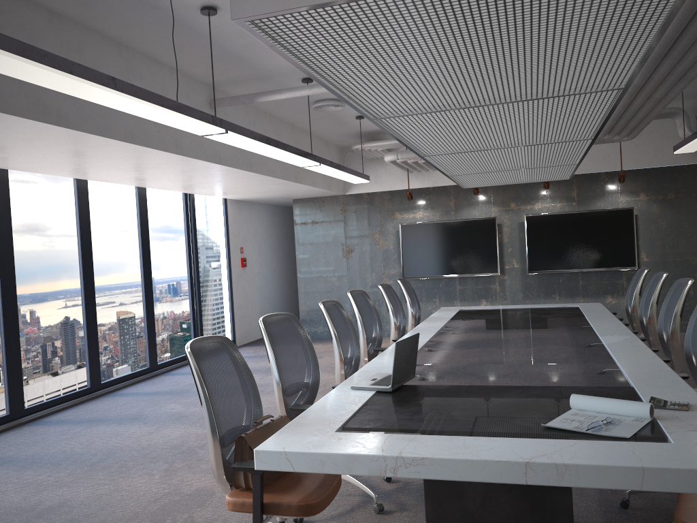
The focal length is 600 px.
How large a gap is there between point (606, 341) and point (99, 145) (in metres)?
4.32

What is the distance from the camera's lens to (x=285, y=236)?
12.8 meters

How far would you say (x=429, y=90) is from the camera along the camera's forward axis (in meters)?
2.96

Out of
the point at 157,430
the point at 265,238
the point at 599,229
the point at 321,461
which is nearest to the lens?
the point at 321,461

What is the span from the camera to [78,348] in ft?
22.9

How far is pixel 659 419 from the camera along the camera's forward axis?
259 cm

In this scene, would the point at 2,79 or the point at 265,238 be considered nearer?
the point at 2,79

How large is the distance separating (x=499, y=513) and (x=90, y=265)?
6.02 metres

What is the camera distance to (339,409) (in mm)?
3075

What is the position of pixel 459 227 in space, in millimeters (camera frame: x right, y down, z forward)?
(1831, -558, 9990)

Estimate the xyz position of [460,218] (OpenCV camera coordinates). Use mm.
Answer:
(1873, -723, 10099)

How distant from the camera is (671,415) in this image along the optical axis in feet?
8.70

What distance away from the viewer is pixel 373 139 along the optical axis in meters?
9.99

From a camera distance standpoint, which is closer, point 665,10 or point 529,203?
point 665,10

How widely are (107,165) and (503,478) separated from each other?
513cm

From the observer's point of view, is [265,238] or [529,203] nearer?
[529,203]

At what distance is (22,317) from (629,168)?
8550 millimetres

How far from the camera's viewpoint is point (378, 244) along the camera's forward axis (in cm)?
1053

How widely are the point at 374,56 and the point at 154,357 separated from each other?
690 centimetres

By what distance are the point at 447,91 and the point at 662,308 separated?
3.29 meters

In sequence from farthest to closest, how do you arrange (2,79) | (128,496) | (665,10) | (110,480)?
(110,480)
(128,496)
(2,79)
(665,10)

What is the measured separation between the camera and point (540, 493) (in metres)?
2.55

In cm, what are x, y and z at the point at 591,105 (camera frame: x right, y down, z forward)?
(141, -91, 351)
